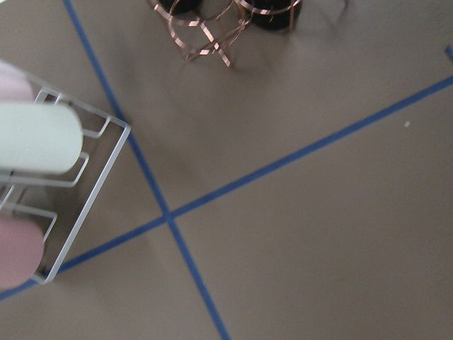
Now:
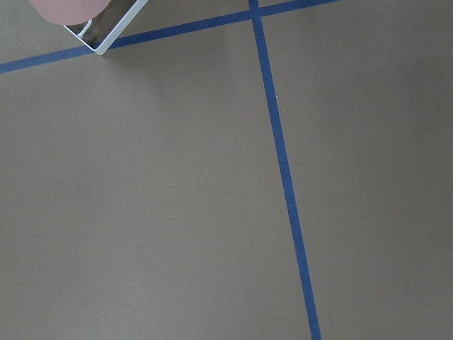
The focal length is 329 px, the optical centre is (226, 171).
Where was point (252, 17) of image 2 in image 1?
[166, 220]
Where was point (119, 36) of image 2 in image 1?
[63, 262]
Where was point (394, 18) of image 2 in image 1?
[282, 193]
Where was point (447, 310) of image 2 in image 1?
out of view
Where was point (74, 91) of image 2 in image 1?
[35, 315]
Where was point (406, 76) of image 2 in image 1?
[307, 239]
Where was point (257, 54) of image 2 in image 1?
[178, 250]
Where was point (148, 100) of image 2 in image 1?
[96, 311]
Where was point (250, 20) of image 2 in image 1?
[166, 223]
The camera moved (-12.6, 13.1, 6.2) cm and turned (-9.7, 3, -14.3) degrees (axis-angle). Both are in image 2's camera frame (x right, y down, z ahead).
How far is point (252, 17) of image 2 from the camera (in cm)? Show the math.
Same point in image 1: (166, 220)
Lens distortion: small
With the camera's turn undone = (166, 220) rotated by (9.7, -3, 14.3) degrees = (145, 146)
Shift in y = 146 - 17 = 129 px
Pixels from centre = 146 - 171 = -25 px
Depth = (focal length * move down - pixels from centre * move ahead) / shift = (329 * 13.1 - (-25) * 6.2) / 129 = (4309.9 - (-155)) / 129 = 4464.9 / 129 = 34.6 cm
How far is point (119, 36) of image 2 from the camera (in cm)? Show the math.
Same point in image 1: (63, 262)
Lens distortion: small
With the camera's turn undone = (63, 262) rotated by (9.7, -3, 14.3) degrees = (34, 162)
Shift in y = 162 - 36 = 126 px
Pixels from centre = 162 - 171 = -9 px
Depth = (focal length * move down - pixels from centre * move ahead) / shift = (329 * 13.1 - (-9) * 6.2) / 126 = (4309.9 - (-55.8)) / 126 = 4365.7 / 126 = 34.6 cm
